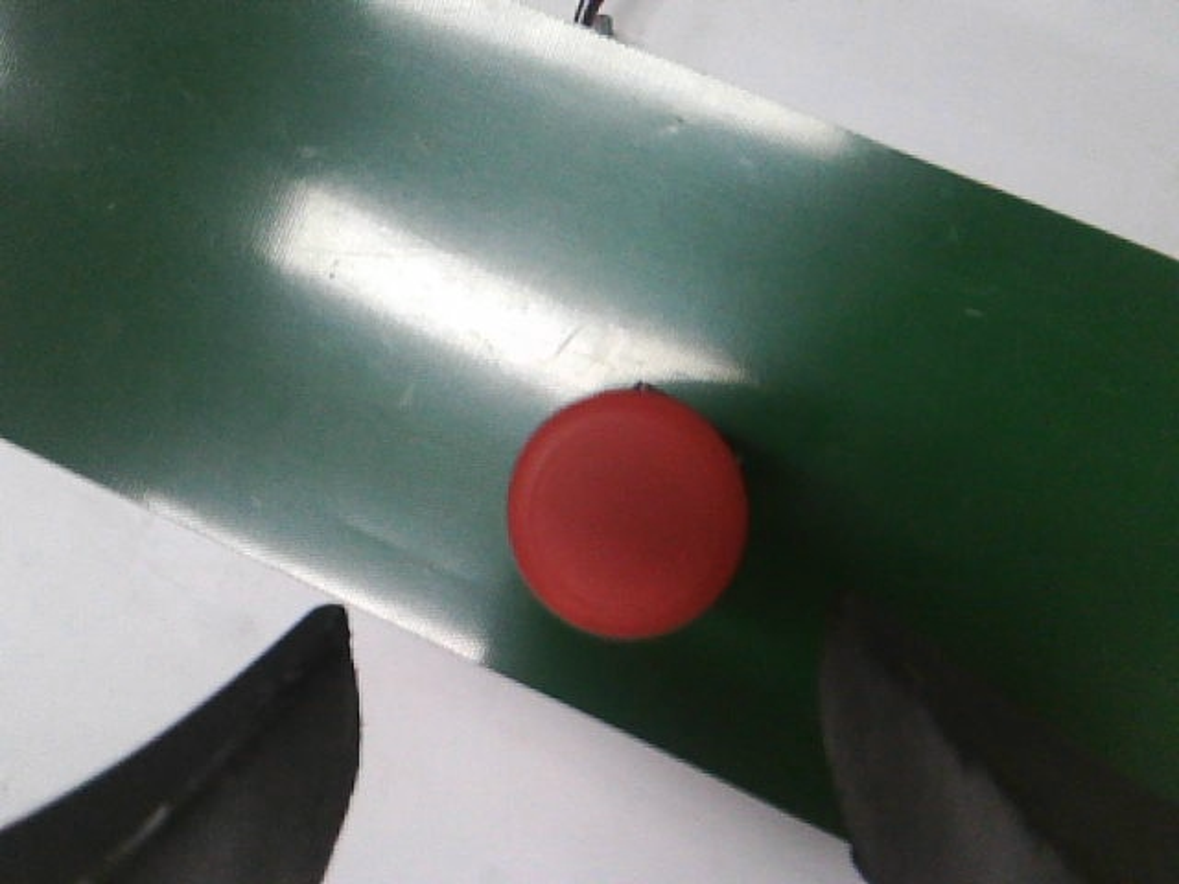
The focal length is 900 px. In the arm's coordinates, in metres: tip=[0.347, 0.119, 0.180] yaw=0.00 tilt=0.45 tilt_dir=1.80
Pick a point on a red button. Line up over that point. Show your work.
Red button: at (629, 507)
Where the gripper would land: (614, 642)
Gap right in the image ≈ 0.003 m
Gap up in the image ≈ 0.020 m
Image right, in the arm's axes = (cos(yaw), sin(yaw)) = (cos(0.00), sin(0.00)) = (1.000, 0.000)
Image up, in the arm's axes = (-sin(yaw), cos(yaw)) = (0.000, 1.000)
Move = gap right · image right + gap up · image up = 0.003 · (1.000, 0.000) + 0.020 · (0.000, 1.000) = (0.003, 0.020) m
Target = tip + move = (0.347, 0.119) + (0.003, 0.020) = (0.350, 0.139) m
Distance to move = √(0.003² + 0.020²) = 0.02022 m
Lined up already (within 0.02 m)? 0.02022 ≥ 0.02, so no
